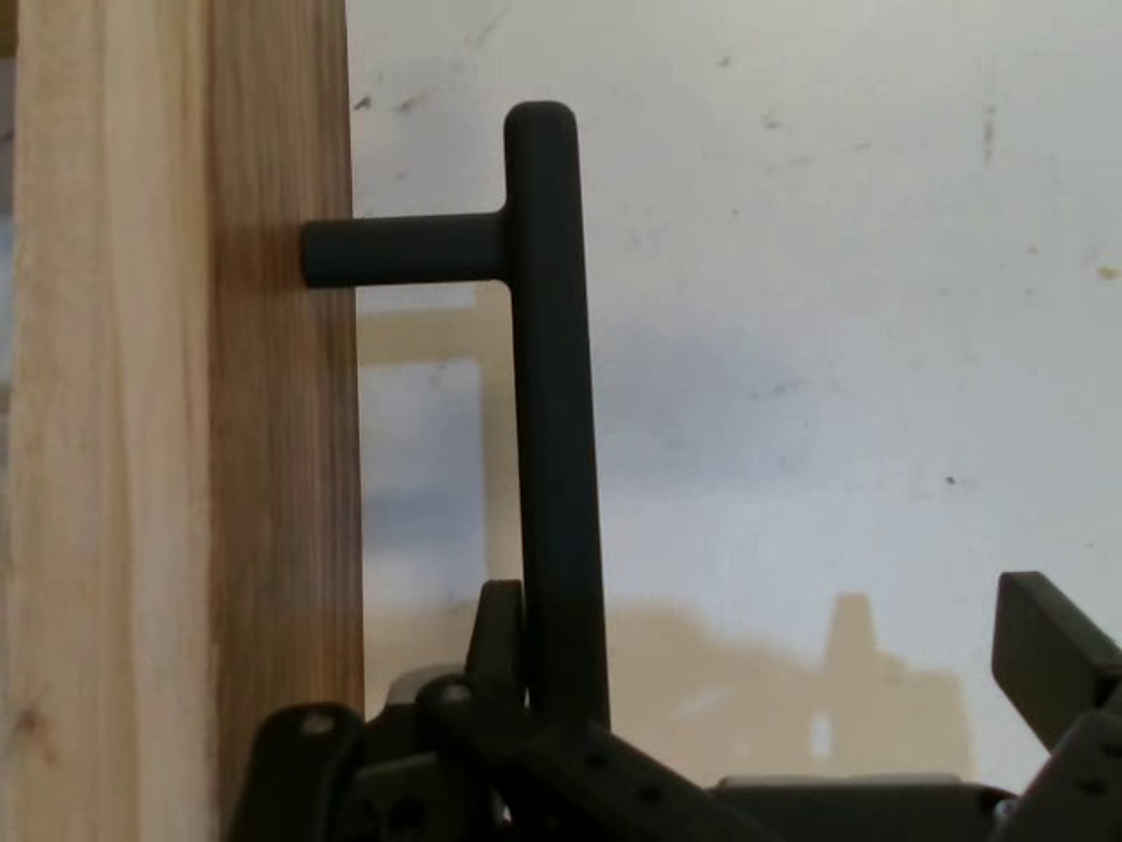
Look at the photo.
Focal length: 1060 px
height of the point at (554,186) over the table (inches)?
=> 3.6
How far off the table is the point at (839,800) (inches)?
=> 6.1
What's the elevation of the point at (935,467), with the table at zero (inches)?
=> 0.0
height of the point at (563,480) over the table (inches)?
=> 3.7
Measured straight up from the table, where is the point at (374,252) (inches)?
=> 3.4
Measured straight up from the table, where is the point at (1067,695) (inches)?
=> 4.6
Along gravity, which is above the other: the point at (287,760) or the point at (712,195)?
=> point at (287,760)
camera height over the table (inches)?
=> 10.6
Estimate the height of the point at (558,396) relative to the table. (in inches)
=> 3.7
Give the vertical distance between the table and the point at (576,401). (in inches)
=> 3.6
